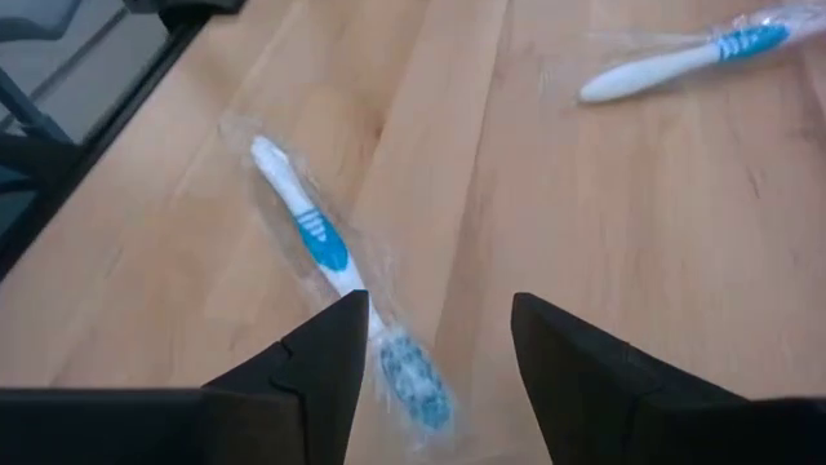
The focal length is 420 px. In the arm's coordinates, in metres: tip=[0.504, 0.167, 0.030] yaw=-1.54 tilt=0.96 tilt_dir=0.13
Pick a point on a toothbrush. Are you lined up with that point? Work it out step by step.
Toothbrush: at (414, 382)
Spot straight below the gripper: (458, 352)
Error right in the image ≈ -0.013 m
Error up in the image ≈ -0.012 m
Image right, in the arm's axes = (cos(yaw), sin(yaw)) = (cos(-1.54), sin(-1.54)) = (0.031, -1.000)
Image up, in the arm's axes = (-sin(yaw), cos(yaw)) = (1.000, 0.031)
Move = error right × image right + error up × image up = -0.013 × (0.031, -1.000) + (-0.012) × (1.000, 0.031) = (-0.012, 0.013) m
Target = tip + move = (0.504, 0.167) + (-0.012, 0.013) = (0.492, 0.180) m
Length of the move = √((-0.012)² + 0.013²) = 0.018 m
Lined up (within 0.02 m)? 0.018 < 0.02, so yes
